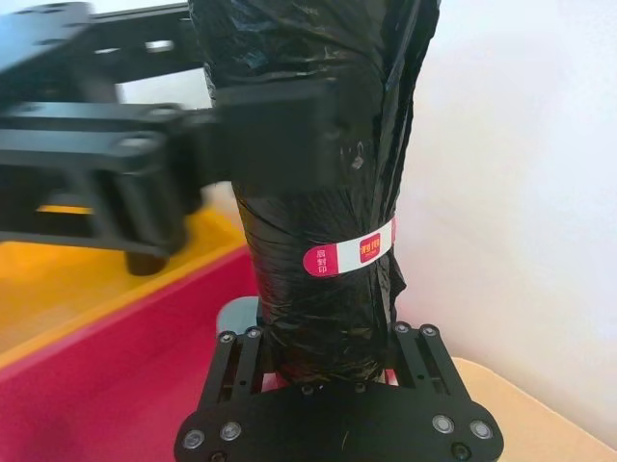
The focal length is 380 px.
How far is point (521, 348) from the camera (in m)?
0.274
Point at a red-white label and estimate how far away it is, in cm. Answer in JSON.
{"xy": [352, 252], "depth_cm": 10.6}
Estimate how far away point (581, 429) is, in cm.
24.6
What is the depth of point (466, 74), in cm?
22.7
